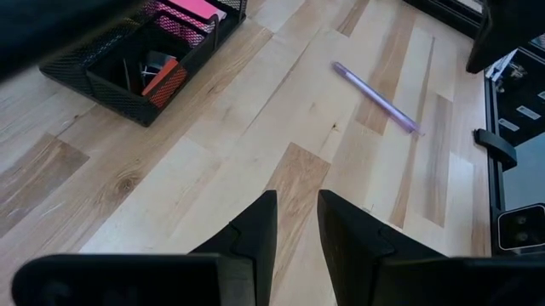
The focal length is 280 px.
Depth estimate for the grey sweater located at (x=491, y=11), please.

not visible

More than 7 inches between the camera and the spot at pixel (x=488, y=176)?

yes

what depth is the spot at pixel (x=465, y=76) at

around 18 inches

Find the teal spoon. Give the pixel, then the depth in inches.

not in this picture

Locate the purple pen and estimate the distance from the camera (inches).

(x=377, y=97), 14 inches

